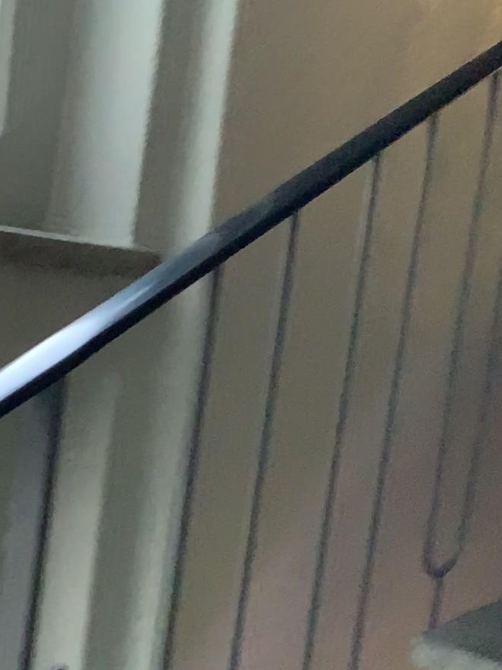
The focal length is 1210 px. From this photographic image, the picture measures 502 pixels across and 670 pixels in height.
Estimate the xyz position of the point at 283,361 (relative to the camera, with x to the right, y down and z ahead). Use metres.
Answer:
(0.05, 0.04, 2.01)

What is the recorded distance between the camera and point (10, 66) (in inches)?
67.2

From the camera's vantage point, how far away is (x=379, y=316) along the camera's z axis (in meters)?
2.26

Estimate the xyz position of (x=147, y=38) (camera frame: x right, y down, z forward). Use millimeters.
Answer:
(-143, -411, 1721)

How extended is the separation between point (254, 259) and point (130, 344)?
0.28m

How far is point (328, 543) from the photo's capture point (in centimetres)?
231

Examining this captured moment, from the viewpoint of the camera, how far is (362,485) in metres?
2.43

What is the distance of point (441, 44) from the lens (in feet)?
7.92

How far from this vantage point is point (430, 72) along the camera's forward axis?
7.88 ft

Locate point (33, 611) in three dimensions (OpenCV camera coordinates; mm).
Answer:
(-231, 295, 1292)

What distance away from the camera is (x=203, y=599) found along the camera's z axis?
1922 mm

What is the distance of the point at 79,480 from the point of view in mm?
1799

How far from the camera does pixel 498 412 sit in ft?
10.1
